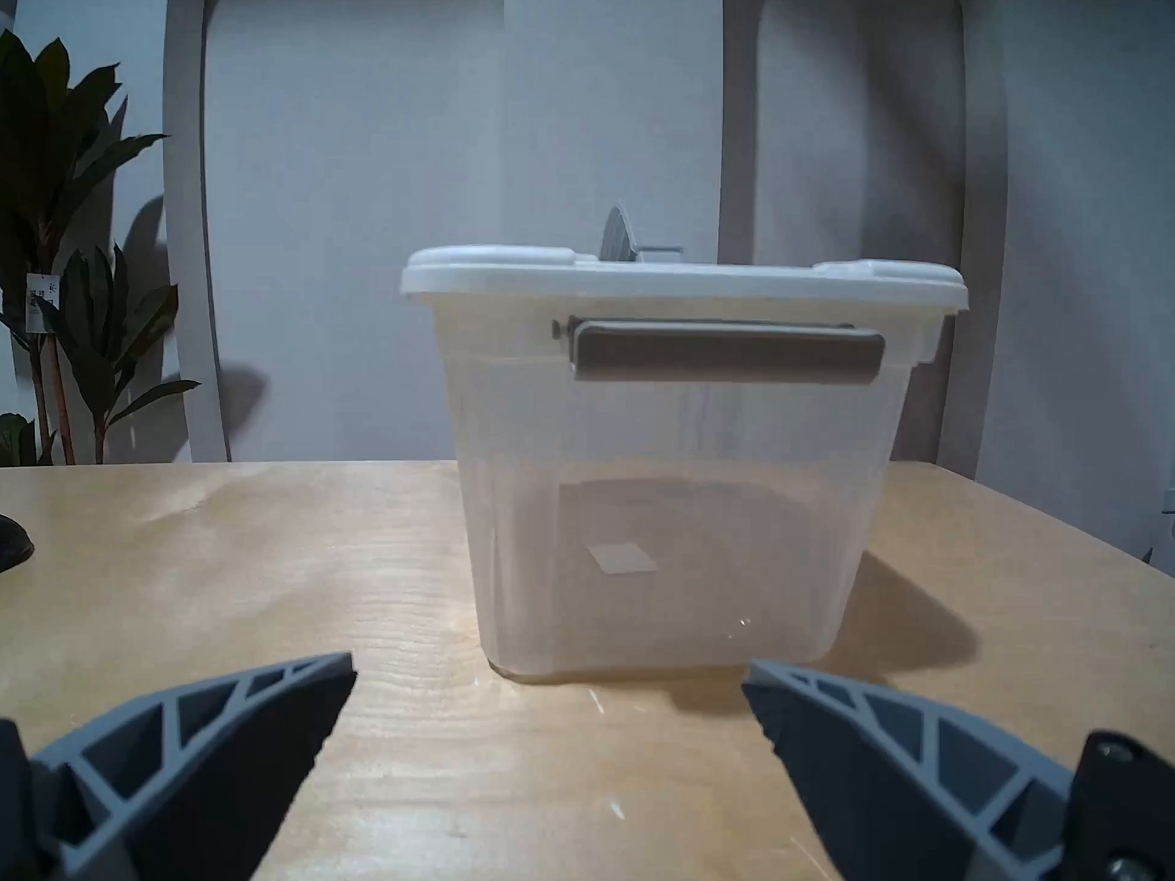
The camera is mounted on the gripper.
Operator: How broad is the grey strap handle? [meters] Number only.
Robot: 0.018
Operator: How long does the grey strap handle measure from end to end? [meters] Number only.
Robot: 0.096
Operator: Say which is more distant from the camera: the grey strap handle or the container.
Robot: container
